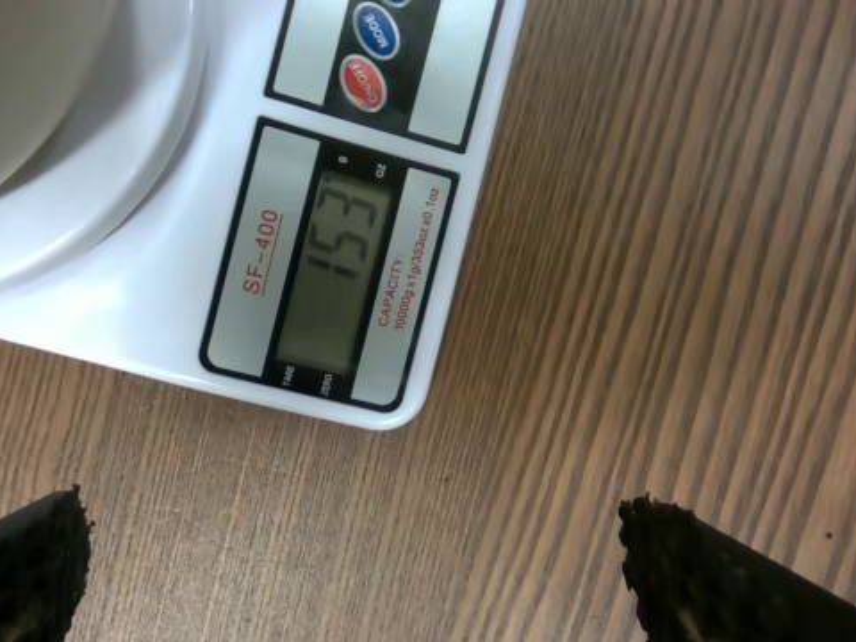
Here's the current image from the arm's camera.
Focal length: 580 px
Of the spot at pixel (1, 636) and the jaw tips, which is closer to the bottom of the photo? the spot at pixel (1, 636)
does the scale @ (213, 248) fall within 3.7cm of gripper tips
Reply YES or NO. NO
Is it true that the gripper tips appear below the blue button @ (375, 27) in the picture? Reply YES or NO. YES
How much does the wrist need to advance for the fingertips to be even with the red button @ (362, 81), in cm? 9.4cm
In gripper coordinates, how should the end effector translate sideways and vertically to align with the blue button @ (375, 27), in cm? 0.2cm to the right, 7.5cm up
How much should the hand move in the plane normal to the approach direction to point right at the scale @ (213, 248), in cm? 4.0cm to the left, 2.3cm up
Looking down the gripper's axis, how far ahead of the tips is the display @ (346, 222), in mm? 79mm
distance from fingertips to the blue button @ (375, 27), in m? 0.125m
